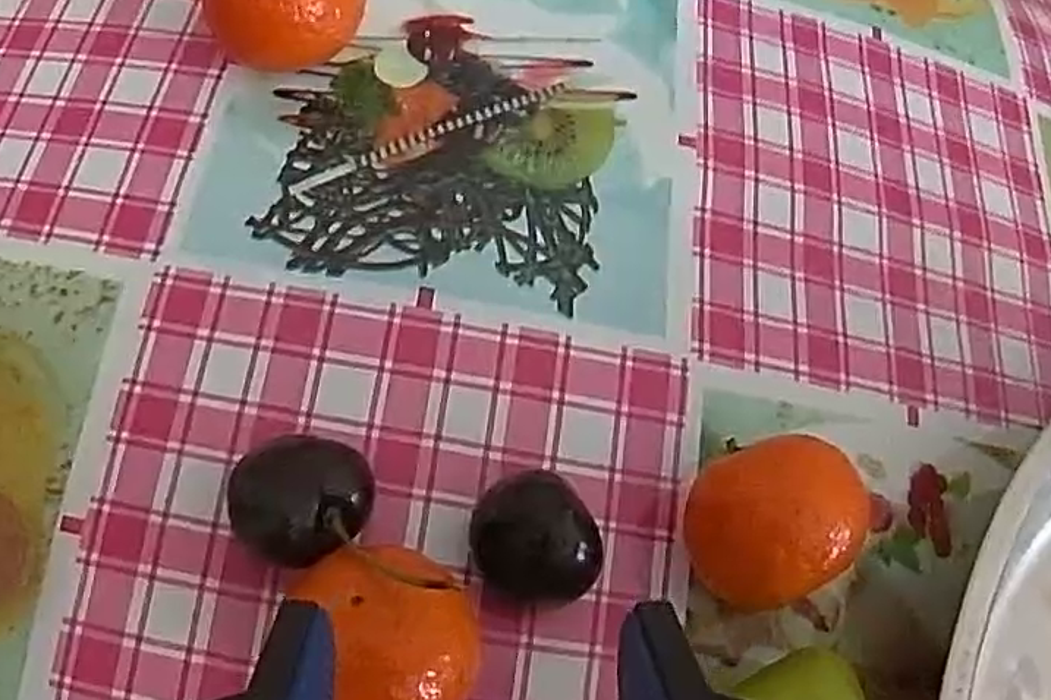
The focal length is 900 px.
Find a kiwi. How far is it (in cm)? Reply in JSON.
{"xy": [559, 147], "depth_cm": 21.8}
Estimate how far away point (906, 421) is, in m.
0.20
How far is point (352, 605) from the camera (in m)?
0.15
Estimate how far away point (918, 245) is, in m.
0.23
